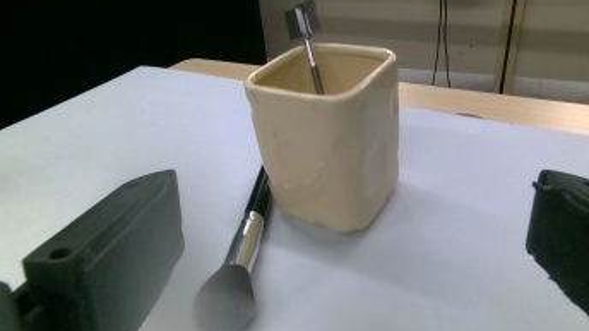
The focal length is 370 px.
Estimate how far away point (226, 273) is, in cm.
21.7
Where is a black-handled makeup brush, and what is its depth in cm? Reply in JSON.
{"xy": [225, 297], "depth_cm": 20.3}
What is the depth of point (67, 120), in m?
0.495
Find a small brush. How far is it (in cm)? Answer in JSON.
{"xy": [302, 21], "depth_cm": 26.9}
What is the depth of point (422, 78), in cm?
153.5
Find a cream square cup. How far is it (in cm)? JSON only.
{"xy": [327, 136], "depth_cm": 21.1}
